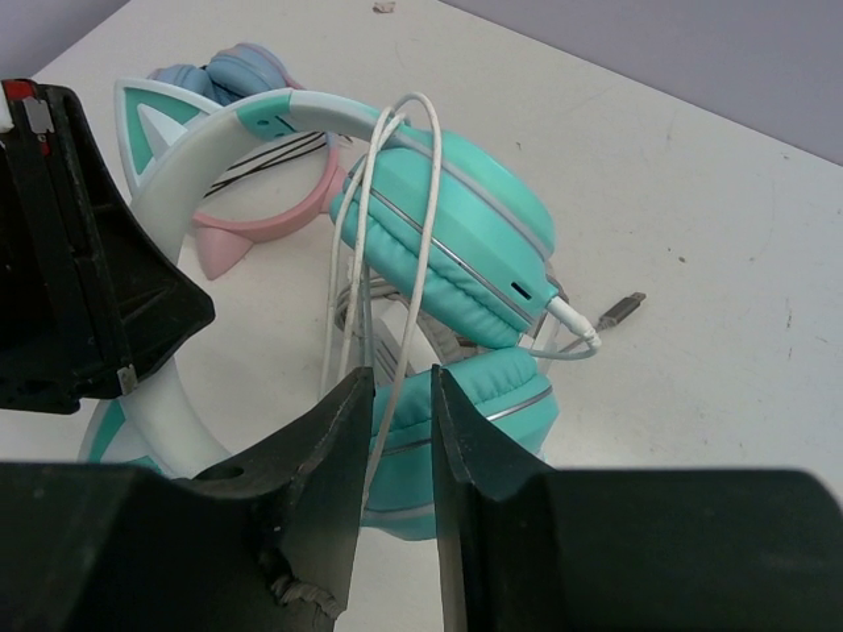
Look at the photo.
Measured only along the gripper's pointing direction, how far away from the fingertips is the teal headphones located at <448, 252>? Roughly 1.7 inches ahead of the tips.
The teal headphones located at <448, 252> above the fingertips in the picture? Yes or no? Yes.
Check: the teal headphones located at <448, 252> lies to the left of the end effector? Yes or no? No.
